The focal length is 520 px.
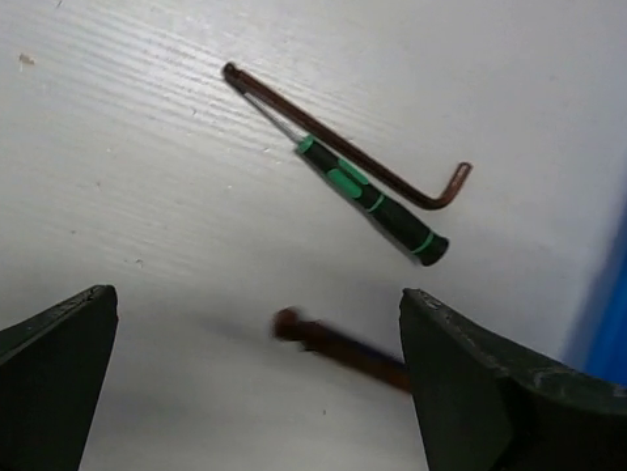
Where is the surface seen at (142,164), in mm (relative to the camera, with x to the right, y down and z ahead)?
(-83, -34, 243)

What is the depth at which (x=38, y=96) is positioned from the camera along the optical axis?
22.5 cm

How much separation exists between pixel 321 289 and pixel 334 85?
10.8 cm

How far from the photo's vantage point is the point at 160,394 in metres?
0.260

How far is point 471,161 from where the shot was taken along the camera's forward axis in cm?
30.2

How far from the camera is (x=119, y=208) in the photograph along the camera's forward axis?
242 millimetres

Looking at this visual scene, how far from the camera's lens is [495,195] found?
0.310m

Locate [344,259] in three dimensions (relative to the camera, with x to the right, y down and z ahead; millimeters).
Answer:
(17, 13, 284)

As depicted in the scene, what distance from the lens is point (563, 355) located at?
0.344 metres

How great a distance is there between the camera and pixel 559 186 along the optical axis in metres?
0.324

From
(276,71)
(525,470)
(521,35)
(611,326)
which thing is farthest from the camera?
(611,326)

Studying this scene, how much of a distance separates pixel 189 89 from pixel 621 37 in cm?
26.4

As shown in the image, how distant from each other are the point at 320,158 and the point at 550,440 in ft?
0.677

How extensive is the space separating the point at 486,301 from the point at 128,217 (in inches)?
8.40

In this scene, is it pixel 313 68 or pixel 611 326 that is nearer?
pixel 313 68

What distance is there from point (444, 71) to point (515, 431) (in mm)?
246

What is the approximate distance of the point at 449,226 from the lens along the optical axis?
30.3 centimetres

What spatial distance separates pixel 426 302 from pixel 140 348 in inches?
6.87

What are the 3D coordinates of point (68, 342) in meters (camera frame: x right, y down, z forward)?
(-0.056, 0.024, 0.113)

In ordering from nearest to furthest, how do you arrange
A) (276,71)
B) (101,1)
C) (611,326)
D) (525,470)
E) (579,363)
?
1. (525,470)
2. (101,1)
3. (276,71)
4. (611,326)
5. (579,363)

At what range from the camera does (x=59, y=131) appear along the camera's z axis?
0.229 meters

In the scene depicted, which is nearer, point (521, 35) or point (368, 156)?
point (368, 156)

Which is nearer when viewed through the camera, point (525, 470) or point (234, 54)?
point (525, 470)
